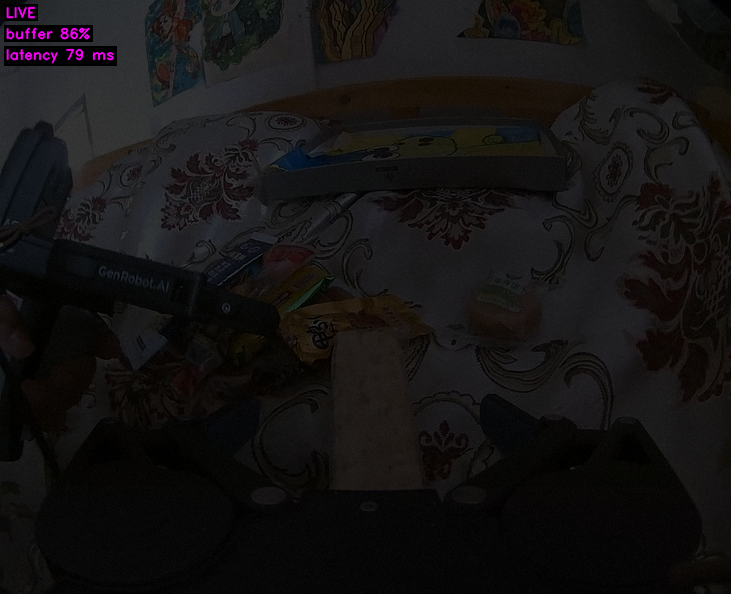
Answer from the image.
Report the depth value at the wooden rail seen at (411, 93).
The wooden rail seen at (411, 93) sits 19.5 inches from the camera.
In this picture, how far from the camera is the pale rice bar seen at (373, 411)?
Measured from the camera, the pale rice bar seen at (373, 411) is 5.6 inches away.
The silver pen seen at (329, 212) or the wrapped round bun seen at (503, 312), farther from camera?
For the silver pen seen at (329, 212) versus the wrapped round bun seen at (503, 312), the deeper object is the silver pen.
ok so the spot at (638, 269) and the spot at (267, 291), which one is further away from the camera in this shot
Comparing the spot at (267, 291) and the spot at (638, 269), the more distant object is the spot at (267, 291).
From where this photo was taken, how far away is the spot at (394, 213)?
Relative to the camera, the spot at (394, 213) sits at a depth of 12.9 inches.
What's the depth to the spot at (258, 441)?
Along the camera's viewing axis, the spot at (258, 441) is 6.3 inches out.
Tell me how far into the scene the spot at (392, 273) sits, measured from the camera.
In this image, the depth of the spot at (392, 273) is roughly 11.5 inches.
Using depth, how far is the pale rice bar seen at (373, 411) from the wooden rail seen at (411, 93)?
Measured in 3D, the distance from the pale rice bar seen at (373, 411) to the wooden rail seen at (411, 93) is 21.8 inches.
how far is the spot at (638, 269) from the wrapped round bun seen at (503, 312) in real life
The direct distance between the wrapped round bun seen at (503, 312) and the spot at (638, 269) works out to 3.8 inches.
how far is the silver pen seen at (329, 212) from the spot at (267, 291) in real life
Measured point to point, the spot at (267, 291) and the silver pen seen at (329, 212) are 5.7 inches apart.
